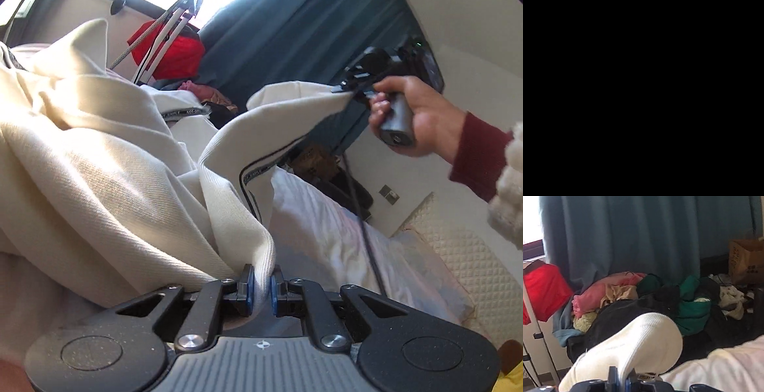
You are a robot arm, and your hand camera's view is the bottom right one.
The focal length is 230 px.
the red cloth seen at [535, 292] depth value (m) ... 0.99
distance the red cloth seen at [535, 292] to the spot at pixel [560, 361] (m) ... 0.56
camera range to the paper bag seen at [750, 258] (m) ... 1.28
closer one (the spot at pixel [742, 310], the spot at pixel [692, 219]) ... spot at pixel [742, 310]
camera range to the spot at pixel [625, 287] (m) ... 1.17
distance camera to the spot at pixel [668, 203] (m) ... 1.33
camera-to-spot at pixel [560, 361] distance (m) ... 1.34
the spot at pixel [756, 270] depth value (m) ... 1.33
